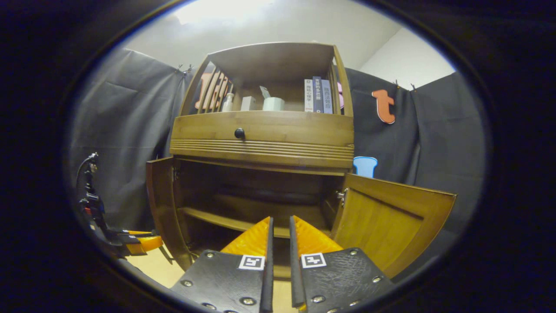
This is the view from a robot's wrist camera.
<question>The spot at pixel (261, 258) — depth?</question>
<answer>The depth is 0.067 m.</answer>
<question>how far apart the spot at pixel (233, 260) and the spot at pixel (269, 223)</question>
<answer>Somewhere around 0.068 m.</answer>
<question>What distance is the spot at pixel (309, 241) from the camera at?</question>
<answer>Depth: 0.090 m.</answer>
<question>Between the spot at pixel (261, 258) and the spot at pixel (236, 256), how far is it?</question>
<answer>About 0.016 m.</answer>
